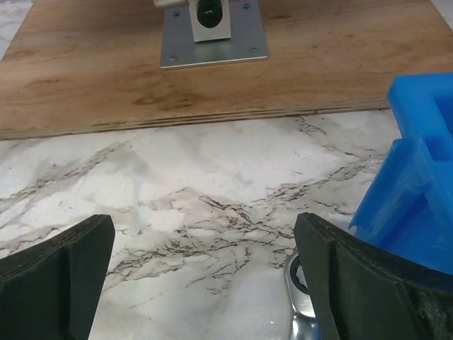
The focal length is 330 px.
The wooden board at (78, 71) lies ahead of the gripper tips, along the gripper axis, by 19.9 centimetres.
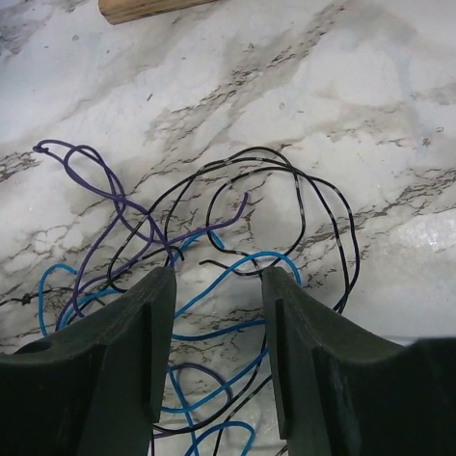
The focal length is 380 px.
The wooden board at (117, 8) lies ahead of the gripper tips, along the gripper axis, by 15.3 centimetres.
